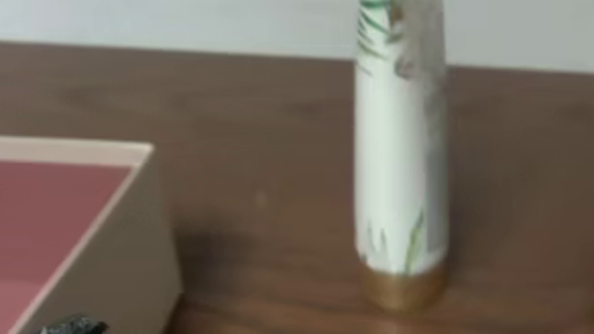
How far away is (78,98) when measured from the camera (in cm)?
57.7

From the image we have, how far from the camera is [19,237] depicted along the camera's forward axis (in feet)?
1.191

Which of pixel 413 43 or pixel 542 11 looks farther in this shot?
pixel 542 11

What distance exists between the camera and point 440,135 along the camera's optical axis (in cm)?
30.2

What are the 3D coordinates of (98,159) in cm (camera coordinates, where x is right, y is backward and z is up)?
(-8.9, -32.7, 0.4)

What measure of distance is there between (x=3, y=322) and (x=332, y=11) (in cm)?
36.8

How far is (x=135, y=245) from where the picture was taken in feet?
1.009

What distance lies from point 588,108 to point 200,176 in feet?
1.019

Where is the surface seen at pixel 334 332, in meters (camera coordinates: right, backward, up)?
(0.020, -0.335, -0.082)

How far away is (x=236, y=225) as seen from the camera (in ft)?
1.371

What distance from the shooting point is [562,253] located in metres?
0.368

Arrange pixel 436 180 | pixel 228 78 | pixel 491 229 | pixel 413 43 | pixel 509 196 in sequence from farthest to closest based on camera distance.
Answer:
pixel 228 78 → pixel 509 196 → pixel 491 229 → pixel 436 180 → pixel 413 43

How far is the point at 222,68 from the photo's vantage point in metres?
0.615

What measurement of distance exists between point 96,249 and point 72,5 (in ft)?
1.498

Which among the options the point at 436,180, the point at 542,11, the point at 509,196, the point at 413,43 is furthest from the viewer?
the point at 542,11

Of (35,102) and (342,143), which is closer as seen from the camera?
(342,143)

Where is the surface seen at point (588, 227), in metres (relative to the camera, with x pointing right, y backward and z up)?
(0.180, -0.385, -0.038)

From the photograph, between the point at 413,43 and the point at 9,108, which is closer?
the point at 413,43

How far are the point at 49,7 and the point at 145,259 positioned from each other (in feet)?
1.432

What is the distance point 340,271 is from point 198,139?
184 mm

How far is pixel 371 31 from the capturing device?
26.9 centimetres

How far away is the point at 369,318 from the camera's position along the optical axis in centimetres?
34.1

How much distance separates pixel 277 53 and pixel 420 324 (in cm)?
36.6
